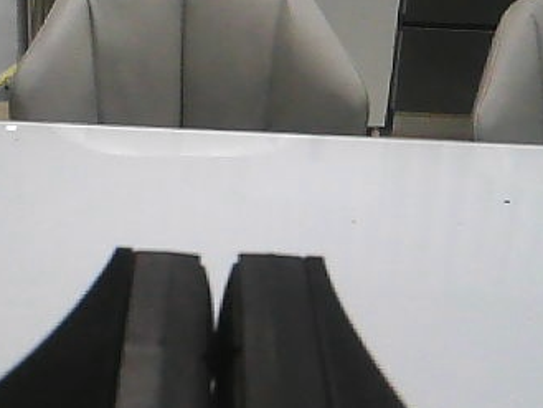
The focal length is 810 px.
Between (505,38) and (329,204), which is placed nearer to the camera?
(329,204)

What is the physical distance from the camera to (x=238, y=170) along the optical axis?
0.821m

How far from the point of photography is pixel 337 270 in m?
0.625

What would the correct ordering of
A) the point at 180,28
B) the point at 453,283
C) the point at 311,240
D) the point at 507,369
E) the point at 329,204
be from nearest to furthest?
1. the point at 507,369
2. the point at 453,283
3. the point at 311,240
4. the point at 329,204
5. the point at 180,28

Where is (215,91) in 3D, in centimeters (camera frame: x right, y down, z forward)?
(-8.5, -17.0, 121.4)

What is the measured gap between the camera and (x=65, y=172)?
30.81 inches

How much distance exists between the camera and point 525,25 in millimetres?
1128

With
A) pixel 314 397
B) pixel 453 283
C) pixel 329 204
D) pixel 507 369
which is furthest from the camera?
pixel 329 204

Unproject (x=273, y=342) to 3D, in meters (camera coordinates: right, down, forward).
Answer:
(0.000, 0.016, 0.095)

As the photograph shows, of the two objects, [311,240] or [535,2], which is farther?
[535,2]

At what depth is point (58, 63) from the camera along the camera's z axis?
3.637 ft

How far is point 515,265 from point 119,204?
33.4 cm

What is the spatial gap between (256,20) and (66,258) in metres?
0.679

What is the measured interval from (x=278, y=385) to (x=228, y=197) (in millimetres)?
666

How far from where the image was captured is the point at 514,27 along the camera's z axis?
3.722ft

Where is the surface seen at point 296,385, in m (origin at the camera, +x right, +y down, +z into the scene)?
(0.003, 0.019, 0.088)

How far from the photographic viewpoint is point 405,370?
505mm

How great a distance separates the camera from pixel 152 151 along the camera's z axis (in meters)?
0.859

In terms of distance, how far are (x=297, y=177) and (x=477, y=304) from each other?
0.268m

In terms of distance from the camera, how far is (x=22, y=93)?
3.511 ft

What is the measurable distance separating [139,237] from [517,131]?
2.015 ft

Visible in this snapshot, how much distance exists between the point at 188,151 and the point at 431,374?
0.436m
